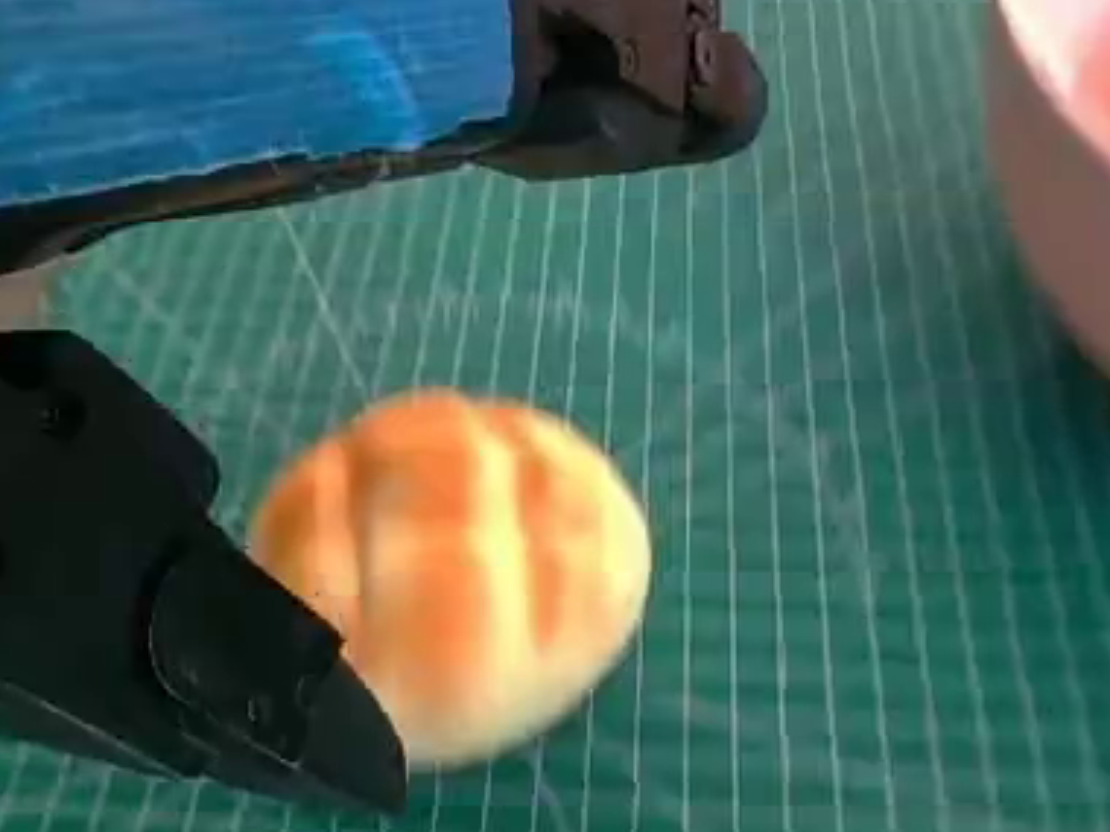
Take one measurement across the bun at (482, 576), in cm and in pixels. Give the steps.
True size ≈ 7.1 cm
Endpoints: (361, 412), (578, 705)
Size in pixels = √((578 - 361)² + (705 - 412)²) = 365 px
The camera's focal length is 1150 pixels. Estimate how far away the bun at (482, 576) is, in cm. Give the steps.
Depth = focal length × true size / size in pixels = 1150 × 7.1 / 365 = 22.4 cm
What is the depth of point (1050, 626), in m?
0.237
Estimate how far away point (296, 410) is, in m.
0.284
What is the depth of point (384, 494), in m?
0.215
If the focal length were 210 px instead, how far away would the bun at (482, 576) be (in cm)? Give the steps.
Depth = focal length × true size / size in pixels = 210 × 7.1 / 365 = 4.1 cm
